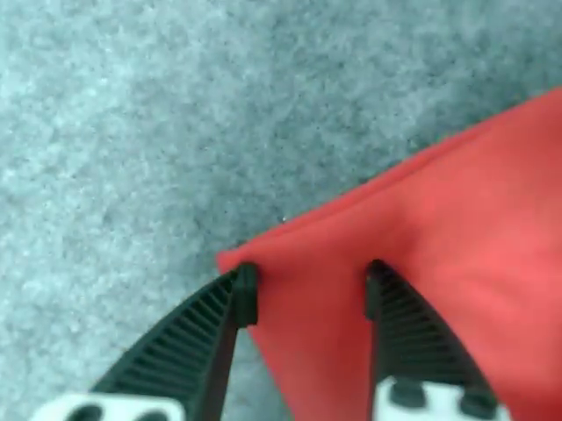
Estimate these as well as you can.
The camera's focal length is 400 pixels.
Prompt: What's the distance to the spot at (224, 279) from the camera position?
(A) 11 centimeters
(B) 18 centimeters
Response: A

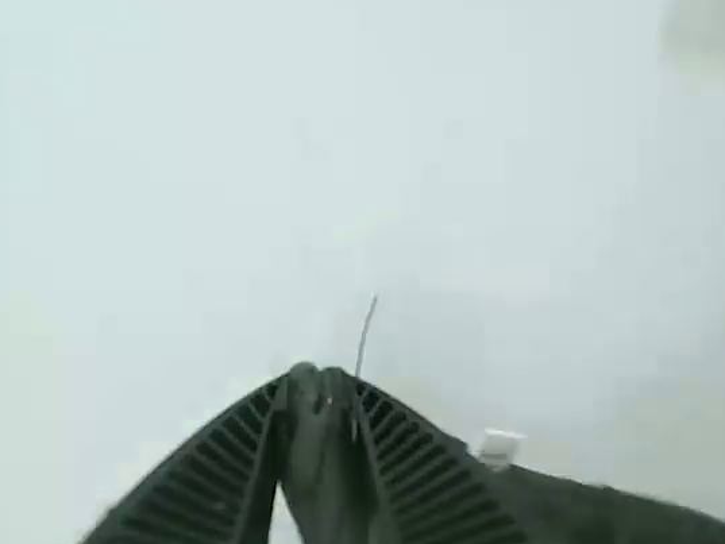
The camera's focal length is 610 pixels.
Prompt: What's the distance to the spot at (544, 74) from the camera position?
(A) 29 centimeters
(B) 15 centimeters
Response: A

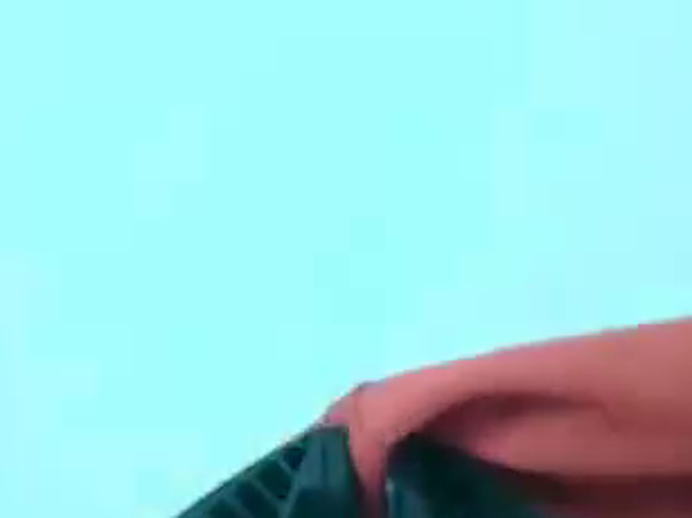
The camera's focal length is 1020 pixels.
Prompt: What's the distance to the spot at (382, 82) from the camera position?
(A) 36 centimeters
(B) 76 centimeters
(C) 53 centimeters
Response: C

